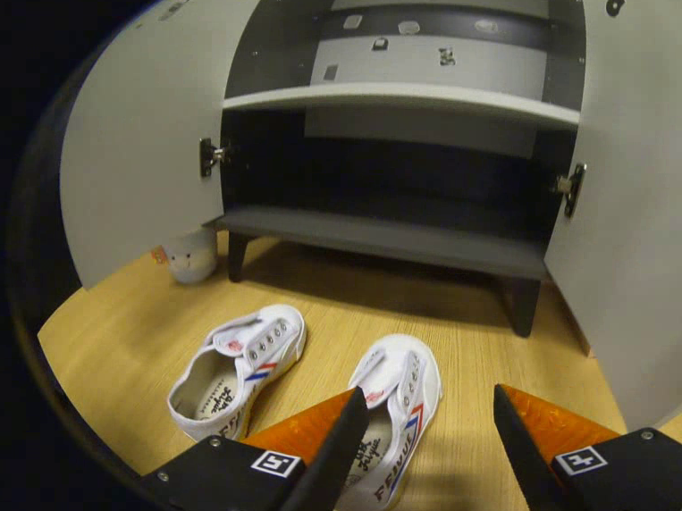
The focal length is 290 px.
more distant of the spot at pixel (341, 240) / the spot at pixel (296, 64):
spot at pixel (296, 64)
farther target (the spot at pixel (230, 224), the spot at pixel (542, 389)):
spot at pixel (230, 224)
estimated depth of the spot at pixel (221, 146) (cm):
37
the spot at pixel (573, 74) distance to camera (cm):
23
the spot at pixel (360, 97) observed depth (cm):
29
